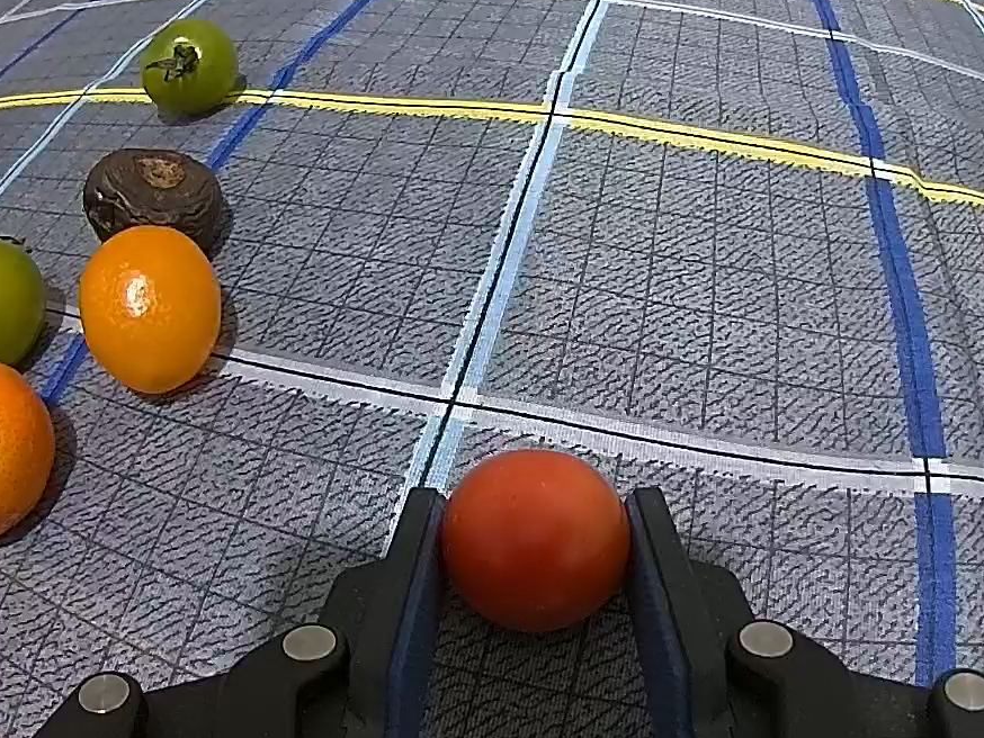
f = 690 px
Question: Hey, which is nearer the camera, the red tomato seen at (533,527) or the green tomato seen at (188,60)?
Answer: the red tomato

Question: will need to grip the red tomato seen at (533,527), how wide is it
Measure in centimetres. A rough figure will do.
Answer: 3 centimetres

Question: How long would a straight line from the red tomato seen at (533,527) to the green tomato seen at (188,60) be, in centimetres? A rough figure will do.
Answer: 20 centimetres

